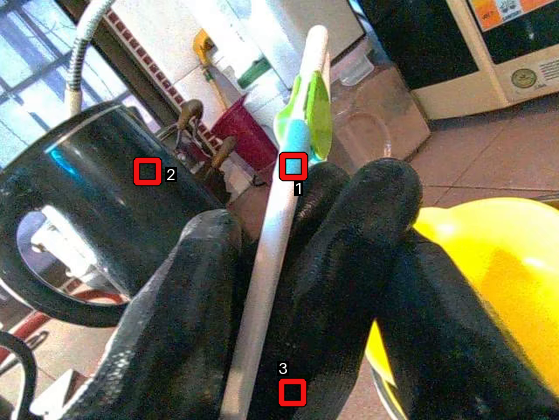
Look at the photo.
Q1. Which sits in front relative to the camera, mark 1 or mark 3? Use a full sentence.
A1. Comparing mark 1 with mark 3, the nearer to the camera is mark 3.

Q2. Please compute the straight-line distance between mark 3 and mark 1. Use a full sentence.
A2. The distance from mark 3 to mark 1 is 4.9 cm.

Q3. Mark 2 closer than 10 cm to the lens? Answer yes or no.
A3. no

